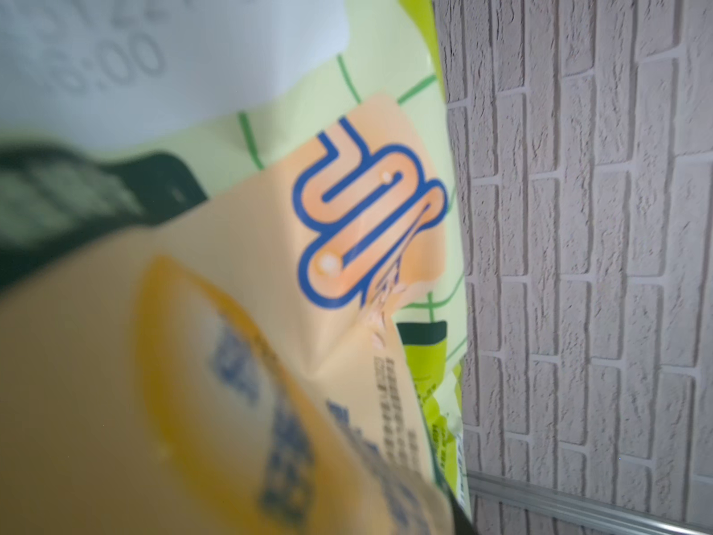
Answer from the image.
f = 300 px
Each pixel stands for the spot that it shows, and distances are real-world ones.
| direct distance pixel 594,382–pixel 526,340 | 4.9 in. |
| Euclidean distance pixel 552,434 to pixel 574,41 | 25.2 in. |
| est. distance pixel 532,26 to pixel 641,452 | 27.4 in. |
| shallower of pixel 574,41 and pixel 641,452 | Pixel 574,41. |
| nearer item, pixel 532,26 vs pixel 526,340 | Pixel 532,26. |
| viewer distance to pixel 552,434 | 23.1 in. |
